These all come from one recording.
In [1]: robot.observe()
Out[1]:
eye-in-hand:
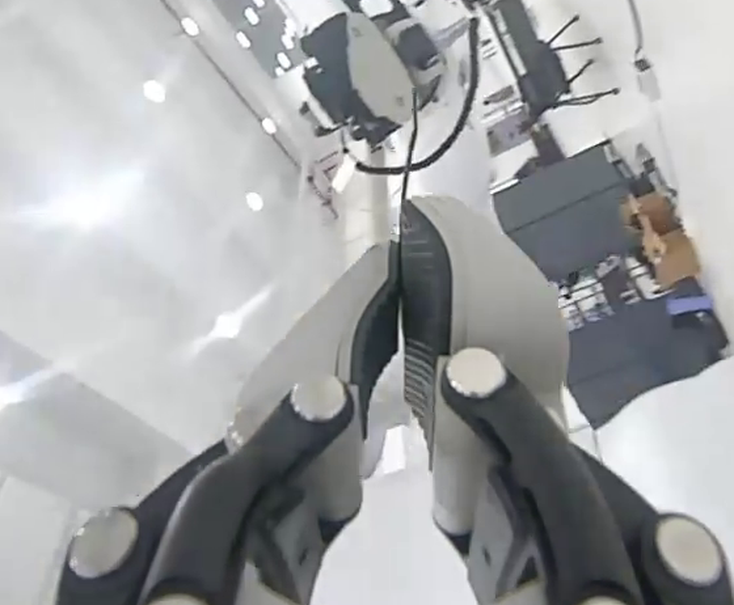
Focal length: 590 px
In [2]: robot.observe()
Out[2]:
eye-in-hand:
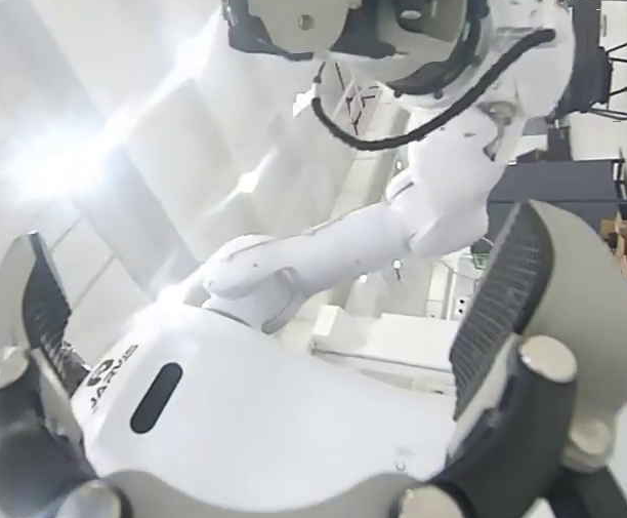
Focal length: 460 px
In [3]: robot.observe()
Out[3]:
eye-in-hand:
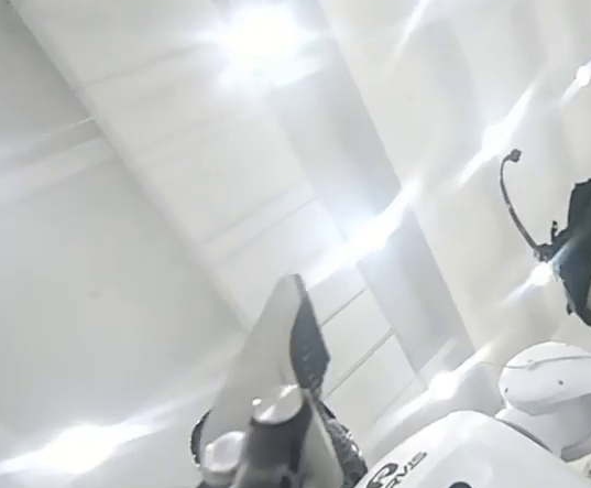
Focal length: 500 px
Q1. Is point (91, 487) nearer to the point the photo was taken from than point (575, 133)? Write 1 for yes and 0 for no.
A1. 1

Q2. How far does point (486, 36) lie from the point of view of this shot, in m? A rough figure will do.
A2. 4.1

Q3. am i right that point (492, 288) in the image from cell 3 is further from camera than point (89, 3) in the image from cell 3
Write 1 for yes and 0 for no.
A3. 1

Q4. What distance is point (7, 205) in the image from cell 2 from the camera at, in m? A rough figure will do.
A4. 3.1

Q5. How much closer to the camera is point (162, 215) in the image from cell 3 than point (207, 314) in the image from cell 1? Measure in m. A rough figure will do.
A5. 3.5

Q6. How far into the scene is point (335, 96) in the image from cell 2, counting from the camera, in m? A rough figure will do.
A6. 7.1

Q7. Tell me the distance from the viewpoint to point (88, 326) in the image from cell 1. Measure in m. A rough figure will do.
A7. 5.4

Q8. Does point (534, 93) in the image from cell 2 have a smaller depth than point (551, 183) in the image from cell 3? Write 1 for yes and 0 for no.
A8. 1

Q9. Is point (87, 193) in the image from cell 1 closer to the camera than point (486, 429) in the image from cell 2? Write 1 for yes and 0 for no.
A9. 0

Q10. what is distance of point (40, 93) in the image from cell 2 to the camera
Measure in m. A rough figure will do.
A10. 3.4

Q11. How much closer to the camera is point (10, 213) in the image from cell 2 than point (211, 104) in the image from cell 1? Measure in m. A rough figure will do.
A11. 4.1

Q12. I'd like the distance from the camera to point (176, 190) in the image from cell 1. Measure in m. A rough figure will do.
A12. 6.5

